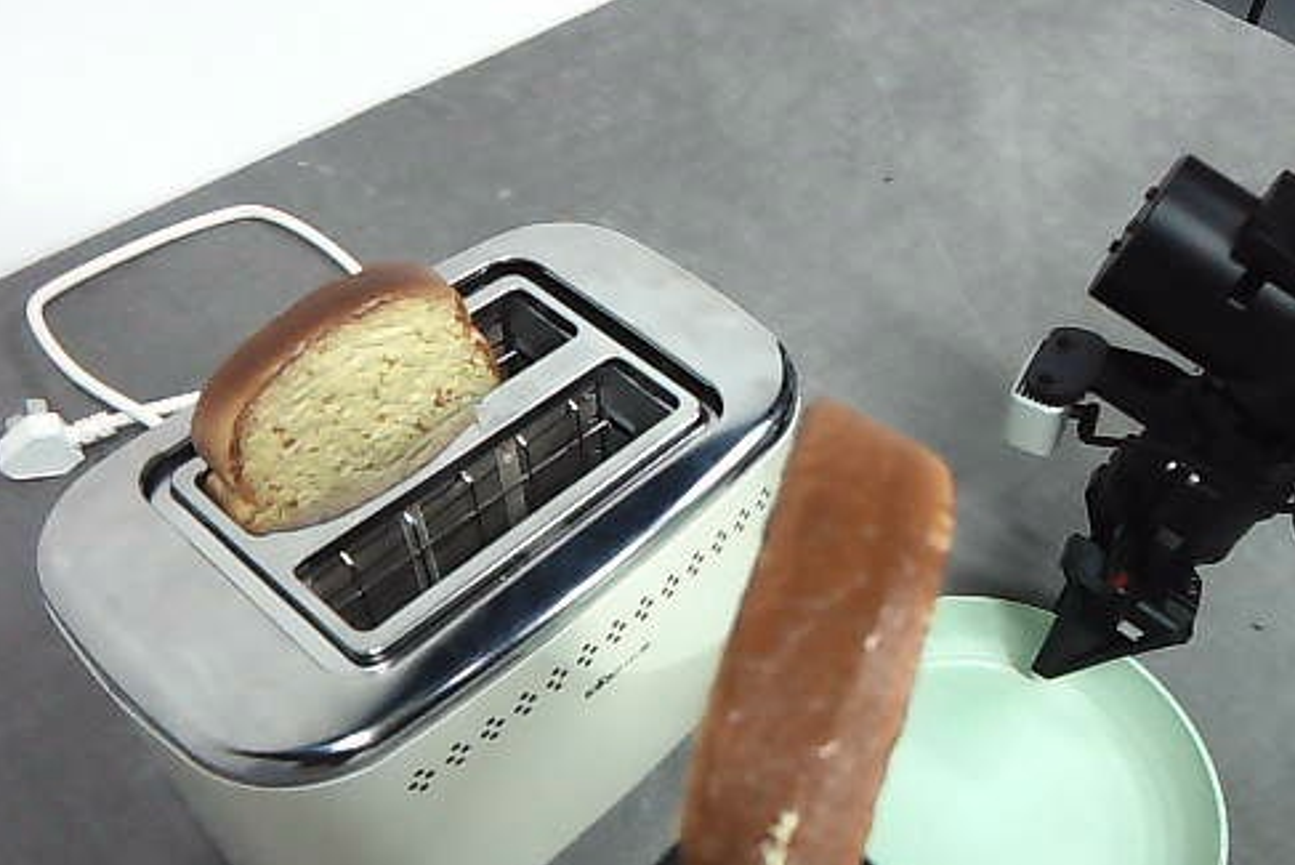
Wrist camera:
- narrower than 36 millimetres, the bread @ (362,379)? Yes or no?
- no
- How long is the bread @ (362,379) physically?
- around 104 millimetres
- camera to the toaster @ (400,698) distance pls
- around 355 millimetres
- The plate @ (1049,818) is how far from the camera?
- around 545 millimetres
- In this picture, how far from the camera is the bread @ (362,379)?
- around 405 millimetres
